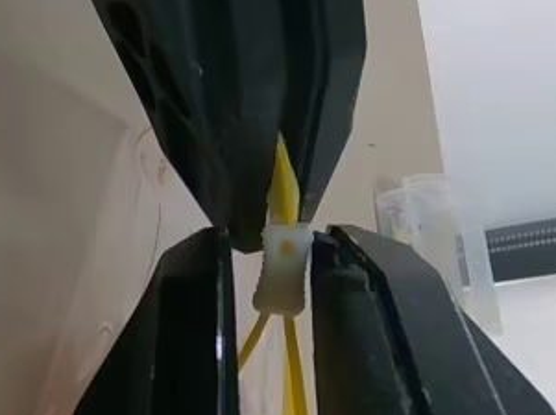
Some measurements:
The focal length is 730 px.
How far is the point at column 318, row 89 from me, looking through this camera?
approximately 9.2 cm
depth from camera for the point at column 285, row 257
approximately 9.2 cm
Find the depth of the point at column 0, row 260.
approximately 16.9 cm
